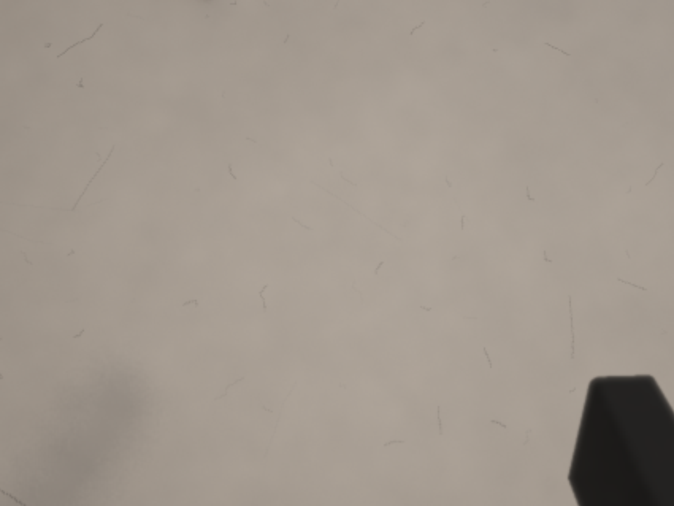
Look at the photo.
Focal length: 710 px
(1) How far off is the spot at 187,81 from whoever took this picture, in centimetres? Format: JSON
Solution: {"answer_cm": 32.9}
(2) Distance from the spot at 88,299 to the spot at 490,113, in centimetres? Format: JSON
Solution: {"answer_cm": 20.0}
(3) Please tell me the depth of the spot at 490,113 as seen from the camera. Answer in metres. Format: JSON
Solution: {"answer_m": 0.336}
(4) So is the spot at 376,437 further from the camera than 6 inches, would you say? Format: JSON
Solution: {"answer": true}
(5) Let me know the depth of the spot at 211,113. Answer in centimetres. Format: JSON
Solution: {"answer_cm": 32.4}
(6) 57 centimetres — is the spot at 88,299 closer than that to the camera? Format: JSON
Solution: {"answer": true}
